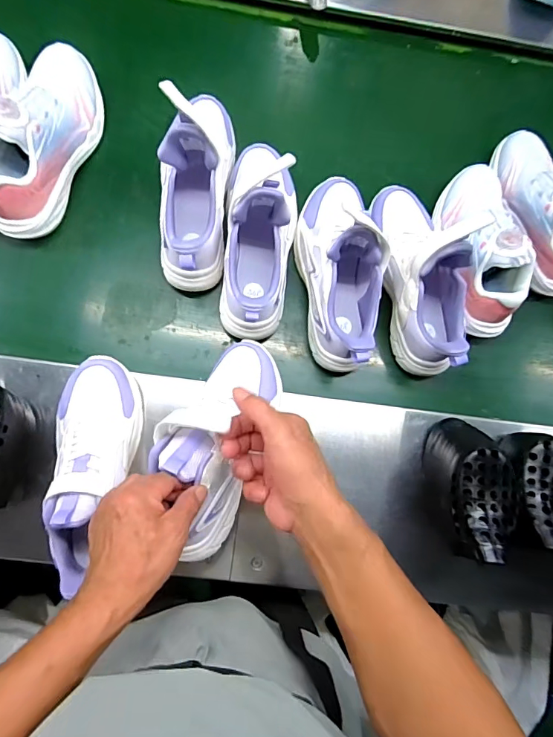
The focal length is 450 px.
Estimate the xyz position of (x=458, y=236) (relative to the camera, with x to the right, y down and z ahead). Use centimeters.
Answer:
(19.6, -14.2, 48.3)

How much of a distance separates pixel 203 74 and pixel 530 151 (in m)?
0.463

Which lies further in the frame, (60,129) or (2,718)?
(60,129)

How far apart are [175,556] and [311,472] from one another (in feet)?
0.450

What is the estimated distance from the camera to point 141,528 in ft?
1.193

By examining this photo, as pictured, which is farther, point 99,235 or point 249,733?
point 99,235

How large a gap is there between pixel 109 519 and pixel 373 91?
674 mm

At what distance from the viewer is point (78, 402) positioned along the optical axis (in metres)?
0.500

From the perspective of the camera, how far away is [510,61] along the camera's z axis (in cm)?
68.3

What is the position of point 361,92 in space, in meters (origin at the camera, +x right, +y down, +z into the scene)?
(0.124, -0.402, 0.652)

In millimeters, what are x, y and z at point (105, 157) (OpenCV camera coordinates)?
(-237, -291, 620)

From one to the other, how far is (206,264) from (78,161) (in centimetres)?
22.6

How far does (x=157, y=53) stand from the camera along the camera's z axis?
624mm

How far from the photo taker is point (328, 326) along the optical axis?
21.26 inches

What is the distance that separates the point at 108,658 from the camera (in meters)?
0.410

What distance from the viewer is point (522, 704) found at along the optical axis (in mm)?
892

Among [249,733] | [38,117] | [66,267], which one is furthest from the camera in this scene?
[66,267]

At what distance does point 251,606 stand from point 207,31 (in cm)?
76.5

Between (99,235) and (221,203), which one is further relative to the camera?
(99,235)

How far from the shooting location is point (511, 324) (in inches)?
23.87

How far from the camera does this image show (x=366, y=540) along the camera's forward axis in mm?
336

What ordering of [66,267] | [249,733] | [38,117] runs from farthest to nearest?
1. [66,267]
2. [38,117]
3. [249,733]

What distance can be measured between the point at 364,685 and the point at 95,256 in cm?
56.7
